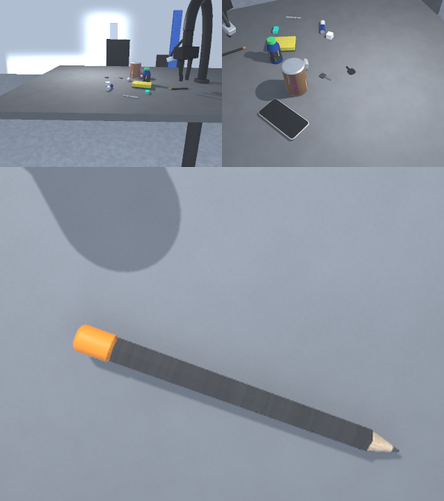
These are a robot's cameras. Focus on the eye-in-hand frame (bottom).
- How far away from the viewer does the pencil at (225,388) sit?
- 0.151 metres.
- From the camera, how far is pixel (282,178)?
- 0.135 metres.
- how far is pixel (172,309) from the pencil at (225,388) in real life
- 0.032 metres.
